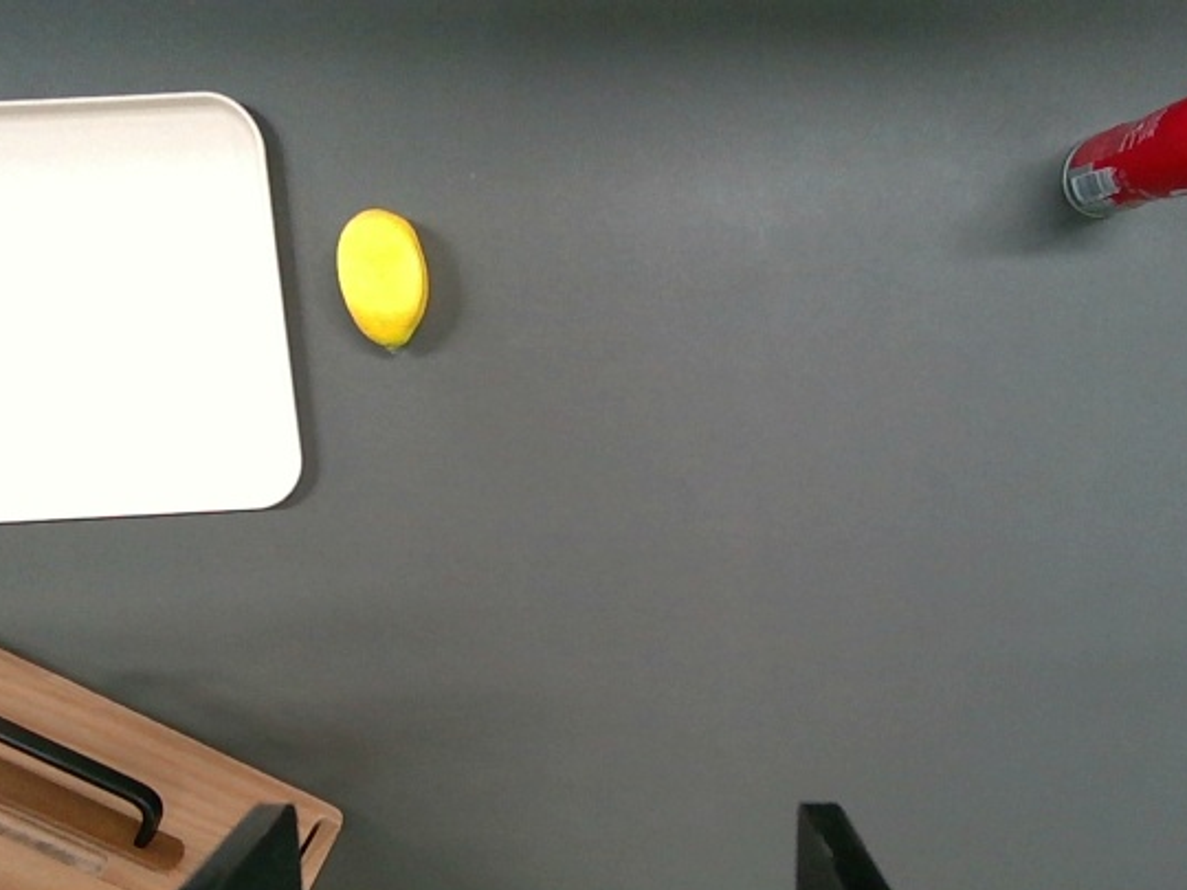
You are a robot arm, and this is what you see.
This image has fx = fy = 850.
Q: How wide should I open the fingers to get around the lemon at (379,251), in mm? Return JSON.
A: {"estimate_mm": 55}
